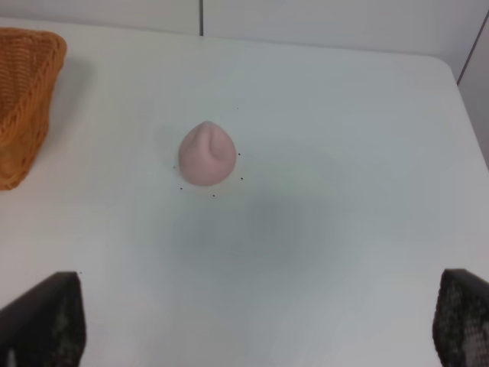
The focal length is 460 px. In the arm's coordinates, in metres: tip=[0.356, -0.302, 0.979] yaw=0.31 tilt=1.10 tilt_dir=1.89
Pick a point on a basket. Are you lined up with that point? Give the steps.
Basket: pixel (23, 100)
Going straight down, the gripper lands: below the picture
Offset right in the picture ≈ -0.220 m
Offset up in the picture ≈ 0.304 m
Picture right, in the arm's axes = (cos(yaw), sin(yaw)) = (cos(0.31), sin(0.31)) = (0.952, 0.305)
Picture up, in the arm's axes = (-sin(yaw), cos(yaw)) = (-0.305, 0.952)
Move = offset right · picture right + offset up · picture up = -0.220 · (0.952, 0.305) + 0.304 · (-0.305, 0.952) = (-0.302, 0.222) m
Goal = tip + move = (0.356, -0.302) + (-0.302, 0.222) = (0.054, -0.080) m
Length of the move = √((-0.302)² + 0.222²) = 0.375 m
Lined up (within 0.02 m)? 0.375 ≥ 0.02, so no
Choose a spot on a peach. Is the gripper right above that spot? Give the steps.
Peach: pixel (207, 153)
Going straight down, the gripper lands: below the picture
Offset right in the picture ≈ -0.046 m
Offset up in the picture ≈ 0.282 m
Picture right, in the arm's axes = (cos(yaw), sin(yaw)) = (cos(0.31), sin(0.31)) = (0.952, 0.305)
Picture up, in the arm's axes = (-sin(yaw), cos(yaw)) = (-0.305, 0.952)
Move = offset right · picture right + offset up · picture up = -0.046 · (0.952, 0.305) + 0.282 · (-0.305, 0.952) = (-0.130, 0.254) m
Goal = tip + move = (0.356, -0.302) + (-0.130, 0.254) = (0.226, -0.048) m
Length of the move = √((-0.130)² + 0.254²) = 0.285 m
Lined up (within 0.02 m)? 0.285 ≥ 0.02, so no
